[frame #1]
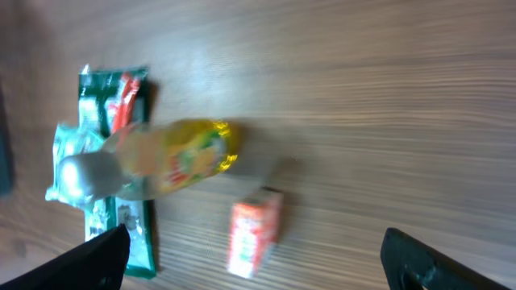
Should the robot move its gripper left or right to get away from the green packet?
Right.
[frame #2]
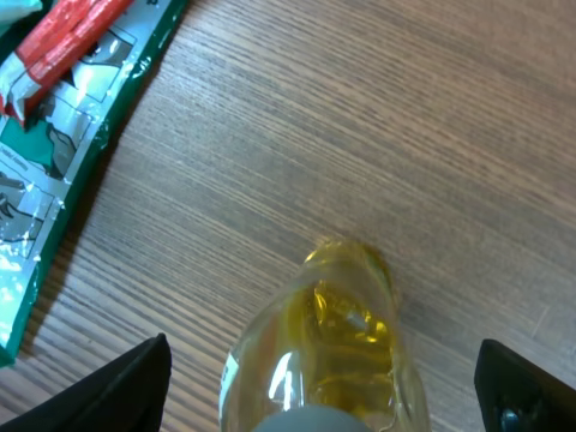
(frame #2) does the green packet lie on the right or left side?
Left.
